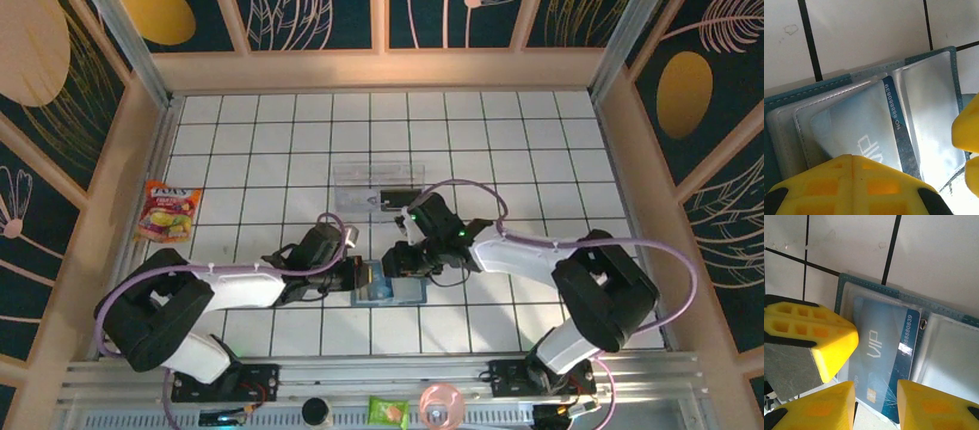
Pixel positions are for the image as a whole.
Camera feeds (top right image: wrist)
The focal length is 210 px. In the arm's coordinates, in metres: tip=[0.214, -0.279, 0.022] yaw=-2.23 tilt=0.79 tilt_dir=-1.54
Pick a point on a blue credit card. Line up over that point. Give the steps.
Blue credit card: at (863, 126)
Where the gripper would land: (831, 157)
Error right in the image ≈ 0.011 m
Error up in the image ≈ 0.017 m
Image right, in the arm's axes = (cos(yaw), sin(yaw)) = (cos(-2.23), sin(-2.23)) = (-0.612, -0.790)
Image up, in the arm's axes = (-sin(yaw), cos(yaw)) = (0.790, -0.612)
Move = error right · image right + error up · image up = 0.011 · (-0.612, -0.790) + 0.017 · (0.790, -0.612) = (0.007, -0.019) m
Goal = tip + move = (0.214, -0.279) + (0.007, -0.019) = (0.221, -0.298) m
Distance to move = √(0.007² + (-0.019)²) = 0.02025 m
Lined up already (within 0.02 m)? 0.02025 ≥ 0.02, so no
